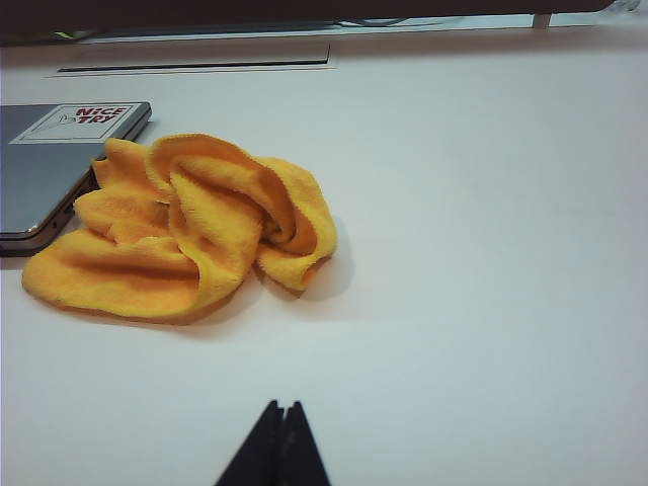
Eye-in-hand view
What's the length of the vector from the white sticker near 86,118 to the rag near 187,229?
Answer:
24.1 cm
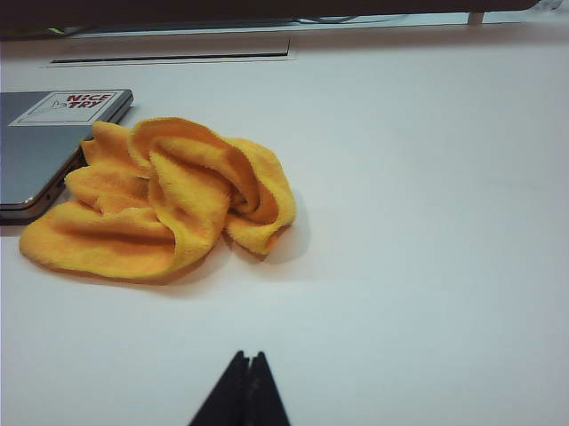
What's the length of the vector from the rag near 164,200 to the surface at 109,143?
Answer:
9.1 cm
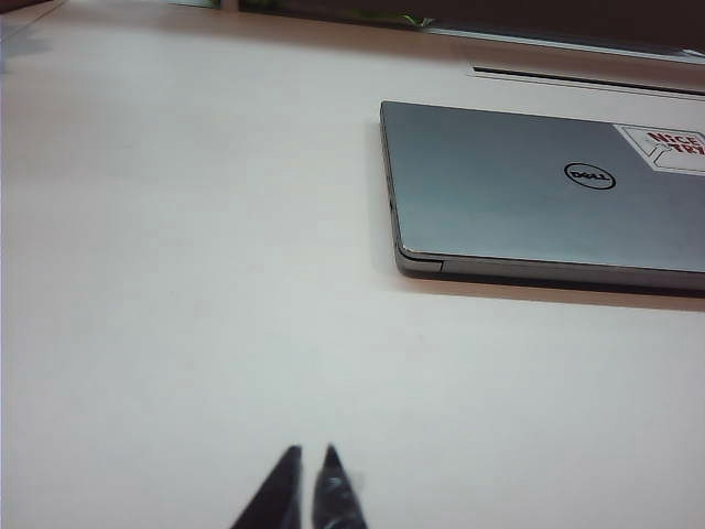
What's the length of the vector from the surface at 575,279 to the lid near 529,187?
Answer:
8.9 cm
